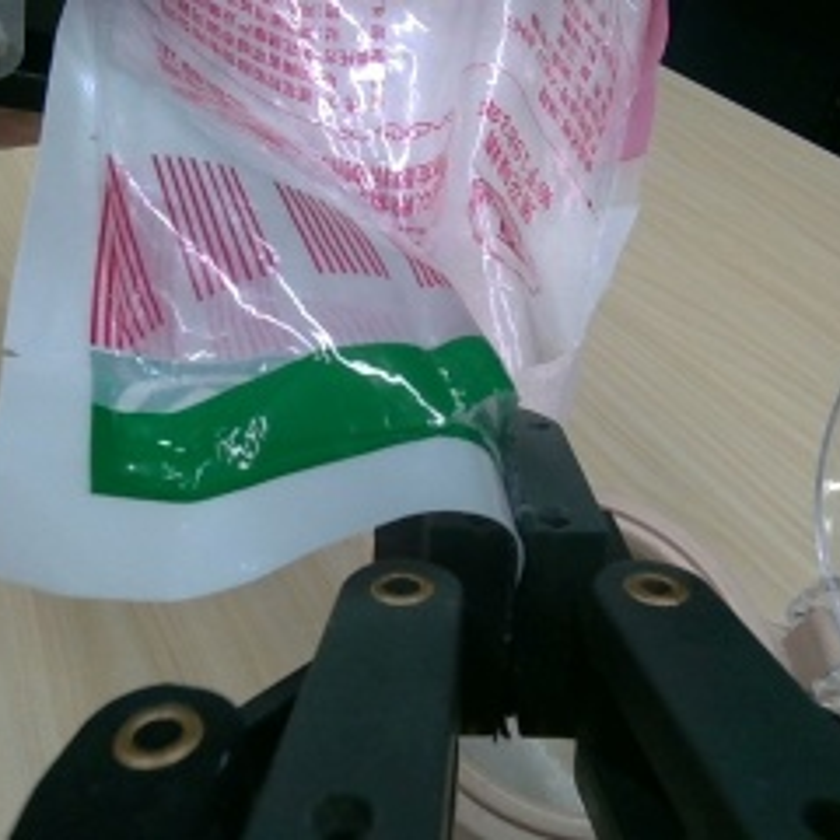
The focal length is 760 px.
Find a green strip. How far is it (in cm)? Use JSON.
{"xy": [355, 400], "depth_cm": 9.1}
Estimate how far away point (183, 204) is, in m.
0.09
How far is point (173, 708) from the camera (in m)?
0.06
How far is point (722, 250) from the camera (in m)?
0.42
